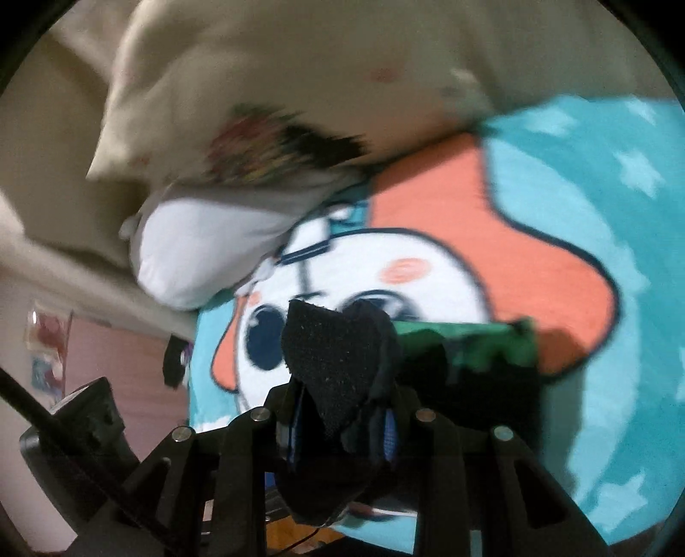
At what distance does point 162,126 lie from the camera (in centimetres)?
14.5

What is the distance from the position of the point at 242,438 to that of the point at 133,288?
0.55 metres

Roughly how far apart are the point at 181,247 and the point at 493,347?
0.37 meters

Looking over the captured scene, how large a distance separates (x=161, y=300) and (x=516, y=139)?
599 millimetres

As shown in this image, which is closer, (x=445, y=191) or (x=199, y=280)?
(x=445, y=191)

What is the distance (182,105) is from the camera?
0.427ft

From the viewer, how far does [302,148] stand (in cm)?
20.6

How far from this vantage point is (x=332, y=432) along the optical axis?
80 millimetres

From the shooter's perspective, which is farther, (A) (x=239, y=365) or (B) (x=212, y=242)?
(A) (x=239, y=365)

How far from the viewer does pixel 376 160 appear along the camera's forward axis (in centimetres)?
26.1

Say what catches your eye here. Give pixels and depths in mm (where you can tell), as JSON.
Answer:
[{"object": "pink wall", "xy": [107, 364]}, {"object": "cream pillow", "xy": [257, 107], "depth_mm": 149}, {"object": "pants", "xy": [334, 364]}]

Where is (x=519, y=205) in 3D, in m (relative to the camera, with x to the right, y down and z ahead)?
(0.146, -0.072, 0.167)

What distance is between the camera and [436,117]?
0.19 metres

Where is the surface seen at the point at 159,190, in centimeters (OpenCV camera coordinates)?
(-28.7, -16.6, 32.4)

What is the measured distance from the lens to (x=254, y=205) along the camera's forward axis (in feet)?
0.98

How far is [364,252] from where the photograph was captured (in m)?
0.26

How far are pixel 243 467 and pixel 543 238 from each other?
8.66 inches

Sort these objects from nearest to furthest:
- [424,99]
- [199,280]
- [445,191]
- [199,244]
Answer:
[424,99]
[445,191]
[199,244]
[199,280]
